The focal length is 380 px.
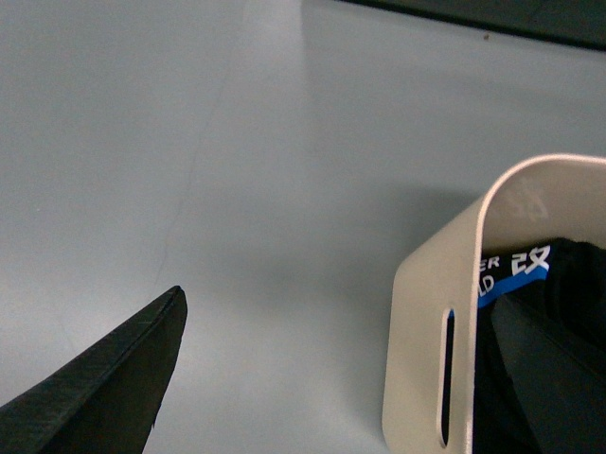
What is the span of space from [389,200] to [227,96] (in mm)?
251

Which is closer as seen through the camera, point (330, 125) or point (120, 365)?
point (120, 365)

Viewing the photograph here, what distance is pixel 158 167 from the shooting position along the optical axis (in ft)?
1.544

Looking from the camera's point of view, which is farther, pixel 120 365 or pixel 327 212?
pixel 327 212

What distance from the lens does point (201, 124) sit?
1.591ft

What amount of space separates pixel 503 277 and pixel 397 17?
0.395 metres

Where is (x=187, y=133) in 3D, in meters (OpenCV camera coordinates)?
(-0.146, -0.126, 0.481)

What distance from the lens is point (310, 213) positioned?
454 mm

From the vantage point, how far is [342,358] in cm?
40.9

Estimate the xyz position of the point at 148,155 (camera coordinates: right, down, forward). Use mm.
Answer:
(-195, -97, 475)

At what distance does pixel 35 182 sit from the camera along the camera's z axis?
0.466m

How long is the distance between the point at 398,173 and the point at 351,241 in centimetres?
10.6

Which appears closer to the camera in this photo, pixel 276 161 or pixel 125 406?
pixel 125 406

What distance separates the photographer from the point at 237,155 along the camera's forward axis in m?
0.474

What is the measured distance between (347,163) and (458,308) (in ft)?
0.941

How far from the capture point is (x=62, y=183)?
1.529 ft

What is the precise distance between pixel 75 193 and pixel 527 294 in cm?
50.3

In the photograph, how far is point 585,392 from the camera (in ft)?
0.237

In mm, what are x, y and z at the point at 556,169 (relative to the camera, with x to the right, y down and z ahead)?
(149, -37, 219)

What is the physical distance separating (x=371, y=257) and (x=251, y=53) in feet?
1.048

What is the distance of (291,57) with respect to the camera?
0.510 metres
